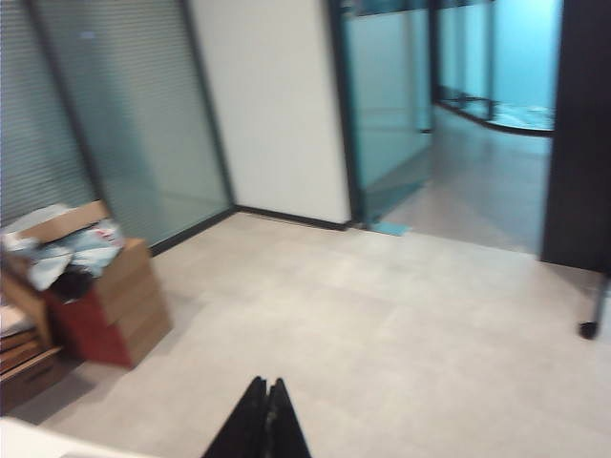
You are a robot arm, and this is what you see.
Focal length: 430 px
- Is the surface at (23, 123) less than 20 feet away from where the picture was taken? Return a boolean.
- True
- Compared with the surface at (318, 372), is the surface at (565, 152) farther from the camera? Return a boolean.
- True
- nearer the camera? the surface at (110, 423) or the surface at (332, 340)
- The surface at (110, 423).
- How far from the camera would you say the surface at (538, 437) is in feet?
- 4.1 feet.
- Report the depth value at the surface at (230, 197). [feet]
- 10.3 feet.
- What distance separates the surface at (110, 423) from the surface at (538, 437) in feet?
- 4.5 feet.
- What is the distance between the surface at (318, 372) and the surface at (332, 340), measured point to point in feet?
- 0.6 feet.
